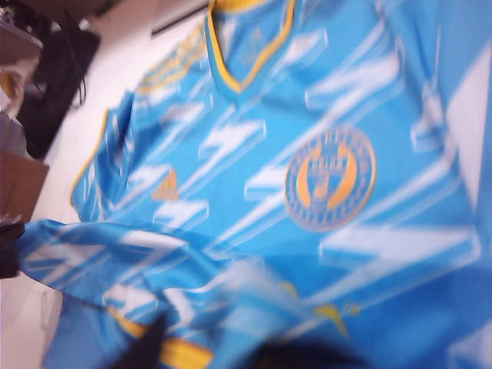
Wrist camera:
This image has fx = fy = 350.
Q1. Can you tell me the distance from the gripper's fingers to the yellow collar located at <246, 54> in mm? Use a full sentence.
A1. Distance from the claw tips to the yellow collar located at <246, 54> is estimated at 313 millimetres.

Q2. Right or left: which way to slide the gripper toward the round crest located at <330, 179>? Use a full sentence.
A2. Measured against the claw, the round crest located at <330, 179> lies right.

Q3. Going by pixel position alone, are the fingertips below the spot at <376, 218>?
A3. Yes.

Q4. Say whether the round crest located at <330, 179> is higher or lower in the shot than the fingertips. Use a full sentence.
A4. The round crest located at <330, 179> is higher in the shot.

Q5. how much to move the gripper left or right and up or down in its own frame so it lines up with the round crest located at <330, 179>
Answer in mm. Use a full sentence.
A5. To line the gripper up with the round crest located at <330, 179> in its own frame, it should move 61 millimetres right and 42 millimetres down.

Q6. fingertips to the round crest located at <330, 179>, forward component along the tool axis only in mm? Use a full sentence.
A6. The remaining forward travel before the fingers are even with the round crest located at <330, 179> is 146 millimetres.

